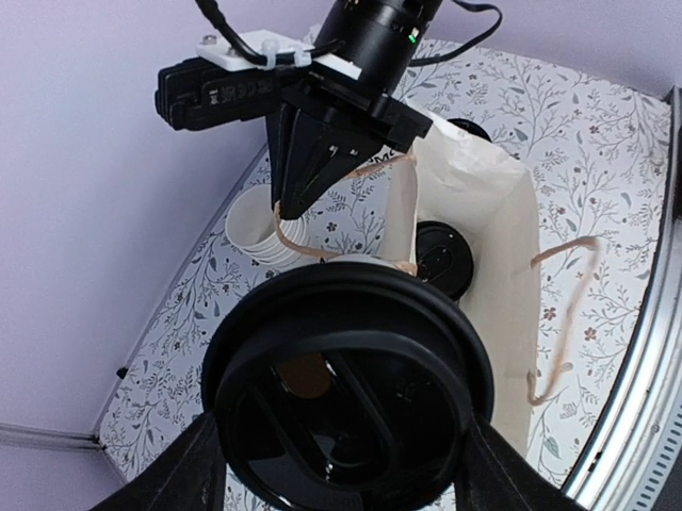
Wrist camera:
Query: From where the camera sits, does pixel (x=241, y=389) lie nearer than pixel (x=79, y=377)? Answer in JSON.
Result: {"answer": true}
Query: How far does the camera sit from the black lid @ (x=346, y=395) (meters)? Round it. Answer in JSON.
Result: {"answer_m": 0.09}
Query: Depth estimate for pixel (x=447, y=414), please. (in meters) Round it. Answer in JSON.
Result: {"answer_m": 0.09}
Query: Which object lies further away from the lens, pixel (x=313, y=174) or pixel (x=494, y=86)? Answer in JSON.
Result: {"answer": "pixel (x=494, y=86)"}
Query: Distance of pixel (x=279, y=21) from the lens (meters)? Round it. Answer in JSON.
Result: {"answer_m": 0.63}
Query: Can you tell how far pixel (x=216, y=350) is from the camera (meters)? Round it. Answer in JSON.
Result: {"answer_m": 0.10}
